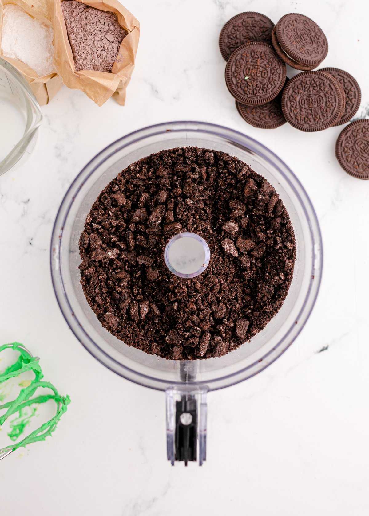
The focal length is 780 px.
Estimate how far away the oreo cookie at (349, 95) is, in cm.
58.8
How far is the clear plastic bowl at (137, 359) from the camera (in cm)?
56.7
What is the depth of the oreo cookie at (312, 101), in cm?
58.1
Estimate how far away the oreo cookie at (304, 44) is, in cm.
57.5
